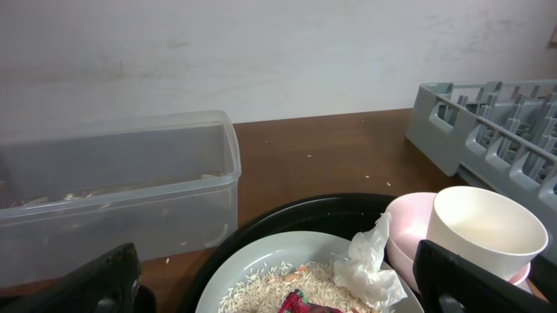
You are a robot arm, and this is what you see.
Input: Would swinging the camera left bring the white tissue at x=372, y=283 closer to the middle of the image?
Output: no
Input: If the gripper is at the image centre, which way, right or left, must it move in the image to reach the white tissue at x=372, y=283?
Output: right
